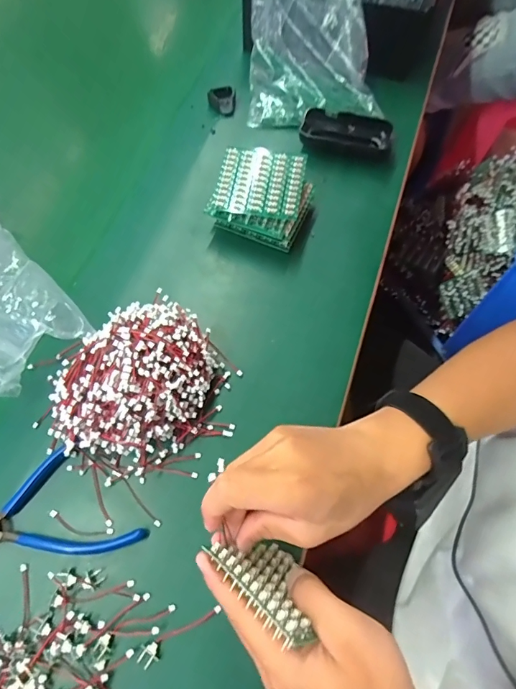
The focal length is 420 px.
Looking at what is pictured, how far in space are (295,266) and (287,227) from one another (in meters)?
0.048

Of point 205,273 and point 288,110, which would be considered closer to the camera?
point 205,273

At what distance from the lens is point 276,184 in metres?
0.436

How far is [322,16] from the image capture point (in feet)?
1.670

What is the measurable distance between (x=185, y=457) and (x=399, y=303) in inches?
25.11

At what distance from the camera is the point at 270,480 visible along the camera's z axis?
24.0cm

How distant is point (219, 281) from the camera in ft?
1.476

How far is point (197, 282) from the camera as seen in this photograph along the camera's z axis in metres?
0.454

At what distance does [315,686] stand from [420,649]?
27.5cm

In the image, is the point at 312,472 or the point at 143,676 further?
the point at 143,676

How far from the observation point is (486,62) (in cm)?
92.7

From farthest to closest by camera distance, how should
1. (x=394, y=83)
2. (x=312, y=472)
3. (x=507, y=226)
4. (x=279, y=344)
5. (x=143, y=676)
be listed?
1. (x=507, y=226)
2. (x=394, y=83)
3. (x=279, y=344)
4. (x=143, y=676)
5. (x=312, y=472)

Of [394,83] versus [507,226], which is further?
[507,226]

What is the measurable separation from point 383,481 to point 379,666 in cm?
9.8

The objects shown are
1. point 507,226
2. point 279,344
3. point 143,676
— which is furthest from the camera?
point 507,226

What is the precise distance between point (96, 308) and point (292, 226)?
23.8 cm

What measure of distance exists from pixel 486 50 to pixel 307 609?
114.7 centimetres

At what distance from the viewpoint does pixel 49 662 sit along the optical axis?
30.9 cm

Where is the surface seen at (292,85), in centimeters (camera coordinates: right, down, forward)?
(4.3, -32.7, 53.4)

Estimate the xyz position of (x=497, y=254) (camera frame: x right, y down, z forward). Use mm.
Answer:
(474, -178, 834)

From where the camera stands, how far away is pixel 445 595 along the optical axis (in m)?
0.414

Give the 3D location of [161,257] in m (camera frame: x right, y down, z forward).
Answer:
(-0.113, -0.101, 0.491)

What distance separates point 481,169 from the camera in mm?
993
